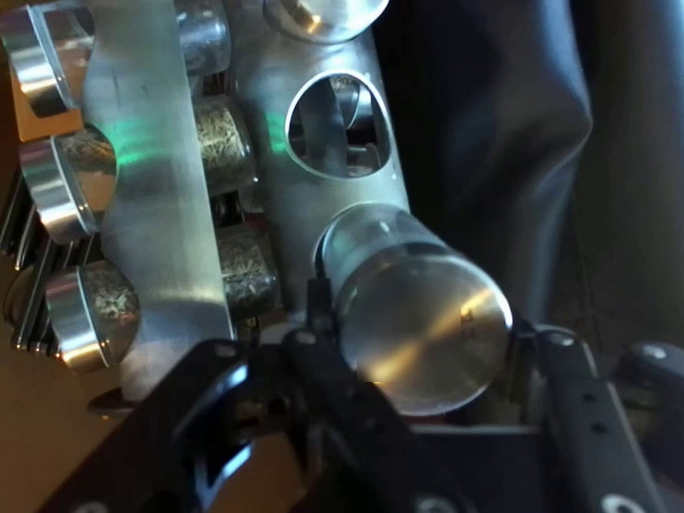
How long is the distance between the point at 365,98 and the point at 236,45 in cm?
5.3

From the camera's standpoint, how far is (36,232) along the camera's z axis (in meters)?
0.450

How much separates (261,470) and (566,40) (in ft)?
1.568

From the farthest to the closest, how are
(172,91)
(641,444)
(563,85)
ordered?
(563,85) → (172,91) → (641,444)

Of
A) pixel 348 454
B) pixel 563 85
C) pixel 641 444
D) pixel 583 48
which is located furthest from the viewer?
pixel 583 48

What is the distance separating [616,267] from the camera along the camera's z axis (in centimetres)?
31.8

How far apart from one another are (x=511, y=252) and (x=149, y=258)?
8.01 inches

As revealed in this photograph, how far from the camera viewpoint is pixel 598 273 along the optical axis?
33.3cm

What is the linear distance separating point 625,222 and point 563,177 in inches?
1.89

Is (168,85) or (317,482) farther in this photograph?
(168,85)

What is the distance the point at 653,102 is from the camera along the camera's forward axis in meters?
0.270

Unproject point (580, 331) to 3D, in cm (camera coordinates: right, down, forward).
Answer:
(15.5, 4.9, 35.6)

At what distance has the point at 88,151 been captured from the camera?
0.172 m

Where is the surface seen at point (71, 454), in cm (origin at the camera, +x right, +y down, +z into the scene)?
(-27.8, 20.3, 51.6)

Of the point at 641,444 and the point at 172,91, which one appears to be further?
the point at 172,91

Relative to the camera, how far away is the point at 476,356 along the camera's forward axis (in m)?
0.140

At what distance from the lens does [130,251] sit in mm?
174

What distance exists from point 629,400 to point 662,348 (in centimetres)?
1.6

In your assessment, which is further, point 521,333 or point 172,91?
point 172,91

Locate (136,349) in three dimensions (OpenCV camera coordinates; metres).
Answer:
(-0.070, 0.032, 0.174)

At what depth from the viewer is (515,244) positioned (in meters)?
0.297

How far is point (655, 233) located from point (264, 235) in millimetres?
214

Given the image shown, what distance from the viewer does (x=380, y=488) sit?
7.3 centimetres
